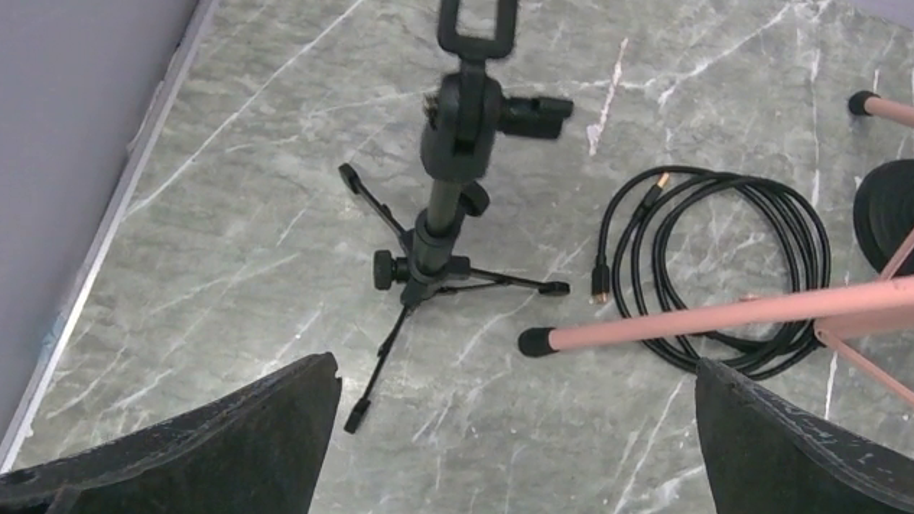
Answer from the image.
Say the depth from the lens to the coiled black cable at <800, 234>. 47.7 centimeters.
